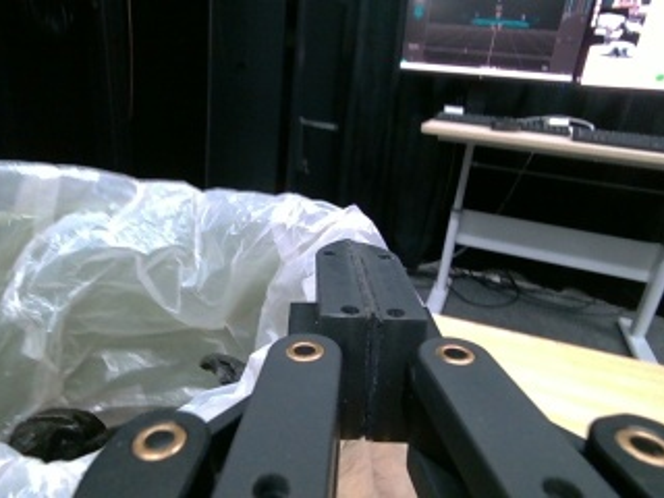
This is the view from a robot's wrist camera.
The spot at <154, 465> and the spot at <364, 380>: which one is nearer to the camera? Reply in plain English. For the spot at <154, 465> versus the spot at <364, 380>, closer to the camera is the spot at <154, 465>.
Distance, the bag at <86, 258> to the spot at <474, 303> (millimeters)? Reply in plain English. Between the bag at <86, 258> and the spot at <474, 303>, the distance is 1798 mm.
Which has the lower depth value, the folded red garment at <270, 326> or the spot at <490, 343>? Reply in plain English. I'd need a view that shows the folded red garment, and this one doesn't.
